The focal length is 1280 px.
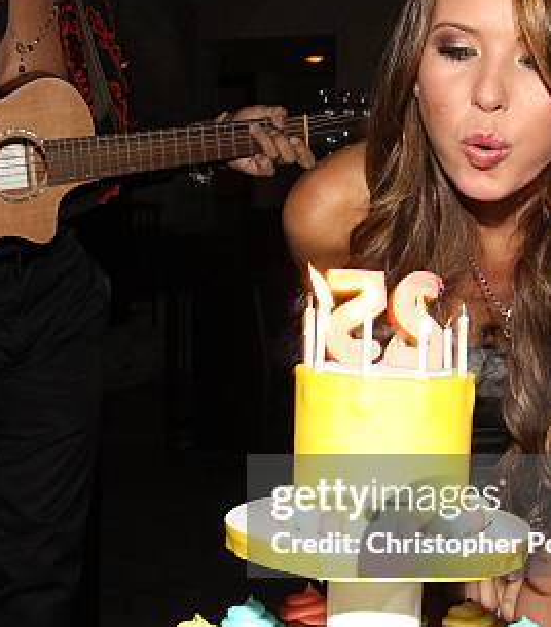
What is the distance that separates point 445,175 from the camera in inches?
77.5

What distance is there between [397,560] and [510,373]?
2.55 ft

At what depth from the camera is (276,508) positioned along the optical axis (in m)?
1.36

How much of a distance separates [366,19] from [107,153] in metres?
7.66

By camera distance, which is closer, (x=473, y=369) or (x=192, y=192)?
(x=473, y=369)

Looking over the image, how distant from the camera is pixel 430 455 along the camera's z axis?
3.98 ft

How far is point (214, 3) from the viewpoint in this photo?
33.8 feet

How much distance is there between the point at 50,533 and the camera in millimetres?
2443

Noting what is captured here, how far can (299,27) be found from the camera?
1009 centimetres

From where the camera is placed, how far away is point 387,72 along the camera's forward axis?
191 cm

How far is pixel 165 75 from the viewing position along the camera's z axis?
32.2ft

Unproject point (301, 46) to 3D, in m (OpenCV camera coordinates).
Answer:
(0.20, -2.14, 10.22)

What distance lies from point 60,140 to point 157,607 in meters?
2.32

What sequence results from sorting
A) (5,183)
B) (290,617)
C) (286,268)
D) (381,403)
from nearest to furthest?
(381,403) < (290,617) < (5,183) < (286,268)

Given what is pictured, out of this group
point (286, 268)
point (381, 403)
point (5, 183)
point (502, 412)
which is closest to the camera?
point (381, 403)

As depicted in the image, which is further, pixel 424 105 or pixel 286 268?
pixel 286 268

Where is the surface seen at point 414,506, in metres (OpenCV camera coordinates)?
(0.13, 0.18, 1.21)

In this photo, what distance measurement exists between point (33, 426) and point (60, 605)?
37 centimetres

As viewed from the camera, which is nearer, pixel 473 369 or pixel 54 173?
pixel 473 369

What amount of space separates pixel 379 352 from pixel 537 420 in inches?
24.4

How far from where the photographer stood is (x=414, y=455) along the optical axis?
3.96 feet

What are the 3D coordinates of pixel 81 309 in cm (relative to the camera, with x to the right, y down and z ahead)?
(-37, -1, 244)

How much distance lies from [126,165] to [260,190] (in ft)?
25.9
